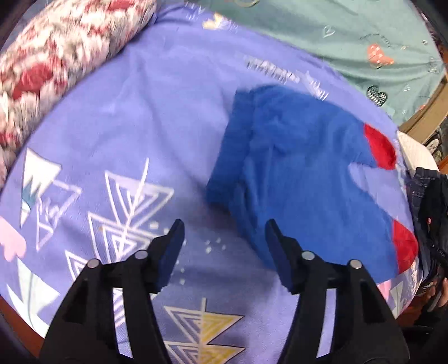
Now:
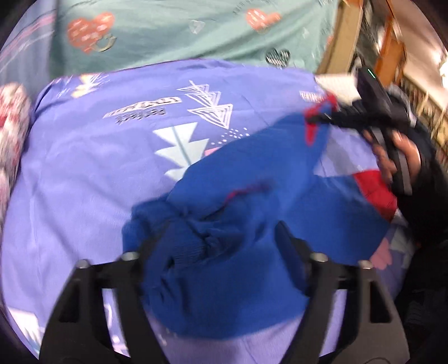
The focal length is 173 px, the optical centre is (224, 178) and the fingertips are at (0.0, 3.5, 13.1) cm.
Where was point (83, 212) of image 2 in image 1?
[188, 107]
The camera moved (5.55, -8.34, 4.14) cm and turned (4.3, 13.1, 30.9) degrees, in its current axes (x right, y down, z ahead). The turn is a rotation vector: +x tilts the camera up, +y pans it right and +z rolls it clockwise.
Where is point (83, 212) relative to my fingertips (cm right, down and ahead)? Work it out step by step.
In image 1: (188, 107)
Lens distortion: too large to triangulate
Depth: about 18.5 cm
Right of the camera: about -20.5 cm
Down from the camera: about 4.9 cm
From the fingertips = (right, down, depth) - fingertips = (-20.5, 4.9, 18.5) - (0.0, 3.5, 13.1) = (-20.5, 1.4, 5.4) cm
Is that point where the fingertips would close? no
